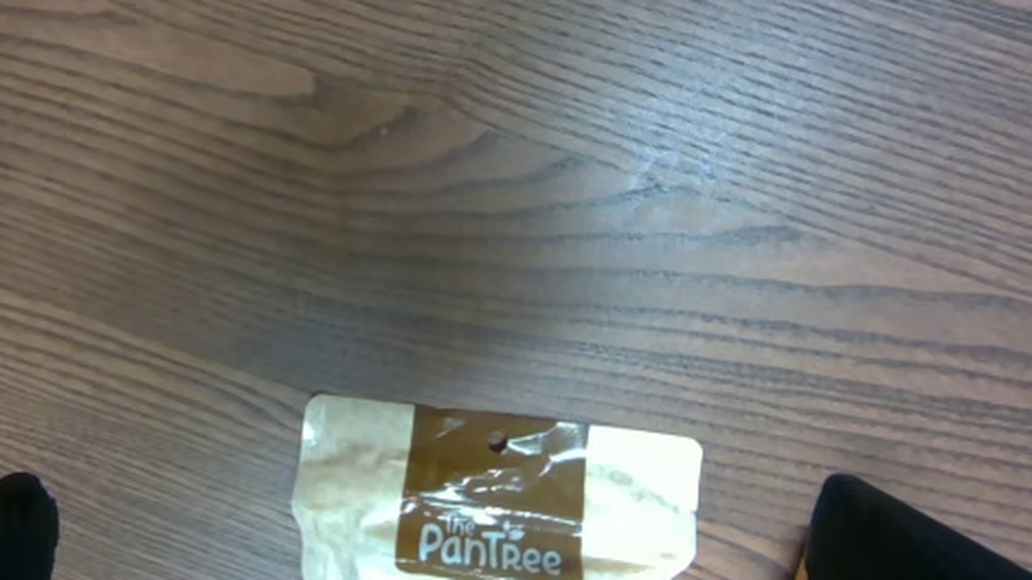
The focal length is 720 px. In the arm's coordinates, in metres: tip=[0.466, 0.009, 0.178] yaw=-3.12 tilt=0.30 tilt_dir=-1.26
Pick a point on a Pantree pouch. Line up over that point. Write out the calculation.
Pantree pouch: pixel (497, 526)
Where the gripper would land: (461, 273)
Offset right in the image ≈ 0.017 m
Offset up in the image ≈ -0.093 m
Image right, in the arm's axes = (cos(yaw), sin(yaw)) = (cos(-3.12), sin(-3.12)) = (-1.000, -0.022)
Image up, in the arm's axes = (-sin(yaw), cos(yaw)) = (0.022, -1.000)
Move = offset right × image right + offset up × image up = 0.017 × (-1.000, -0.022) + (-0.093) × (0.022, -1.000) = (-0.019, 0.093) m
New position = tip + move = (0.466, 0.009) + (-0.019, 0.093) = (0.447, 0.102) m
Distance to move = √((-0.019)² + 0.093²) = 0.095 m
Lined up before the move (within 0.02 m)? 0.095 ≥ 0.02, so no
